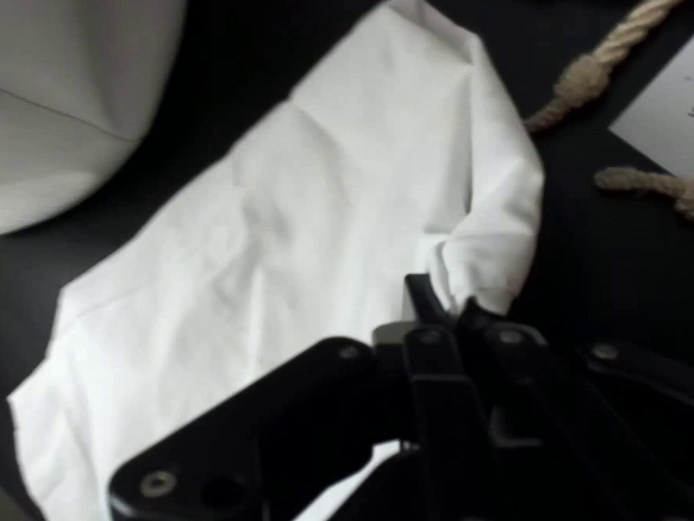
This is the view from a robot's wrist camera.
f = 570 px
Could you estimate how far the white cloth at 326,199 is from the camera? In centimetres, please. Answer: 26.5 cm
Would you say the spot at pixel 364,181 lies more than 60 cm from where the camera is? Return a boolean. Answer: false
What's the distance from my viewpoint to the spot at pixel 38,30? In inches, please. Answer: 11.1 in
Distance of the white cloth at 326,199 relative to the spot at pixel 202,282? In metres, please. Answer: 0.077 m
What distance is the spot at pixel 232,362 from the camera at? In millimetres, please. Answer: 274 mm
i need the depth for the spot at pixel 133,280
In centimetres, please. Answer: 31.2 cm
